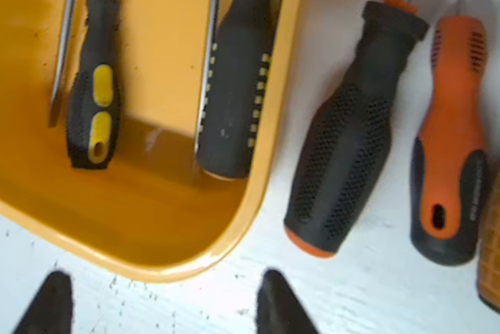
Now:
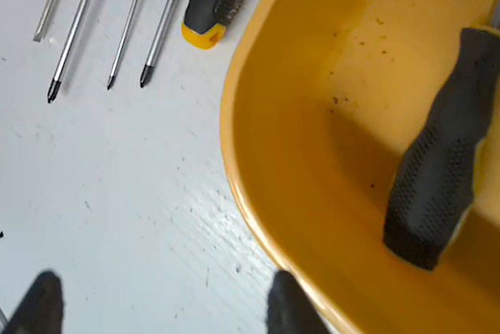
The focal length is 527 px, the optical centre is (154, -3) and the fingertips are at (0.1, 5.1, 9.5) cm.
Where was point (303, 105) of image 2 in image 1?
[25, 92]
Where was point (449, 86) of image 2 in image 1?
[85, 41]
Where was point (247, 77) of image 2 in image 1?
out of view
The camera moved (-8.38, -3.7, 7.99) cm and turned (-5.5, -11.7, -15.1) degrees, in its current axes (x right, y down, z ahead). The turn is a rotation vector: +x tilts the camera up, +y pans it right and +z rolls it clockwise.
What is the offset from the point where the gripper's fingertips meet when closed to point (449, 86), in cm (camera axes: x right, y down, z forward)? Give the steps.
Same point in image 1: (85, 41)
Lens distortion: small
Without the rotation = (85, 41) rotated by (5.5, 11.7, 15.1) degrees = (190, -15)
Shift in x = 190 - 449 = -259 px
Pixels from centre = 190 - 154 = 36 px
Depth = (focal length · move right - pixels from centre · move ahead) / shift = (527 · (-8.38) - 36 · 7.99) / (-259) = (-4416.26 - 287.64) / (-259) = -4703.9 / (-259) = 18.2 cm
Right of the camera ≈ 10.2 cm
Down from the camera ≈ 2.9 cm
From the fingertips = (right, down, depth) - fingertips = (10.2, 2.9, 18.2) - (0.1, 5.1, 9.5) = (10.1, -2.2, 8.7) cm
Between the fingers? no
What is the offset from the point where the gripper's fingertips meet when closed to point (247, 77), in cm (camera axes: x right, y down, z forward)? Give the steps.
Same point in image 1: out of view, so can't triangulate
Estimated depth ≈ 18.4 cm
Right of the camera ≈ 3.3 cm
Down from the camera ≈ 2.6 cm
From the fingertips = (right, down, depth) - fingertips = (3.3, 2.6, 18.4) - (0.1, 5.1, 9.5) = (3.2, -2.5, 8.9) cm
Between the fingers? no
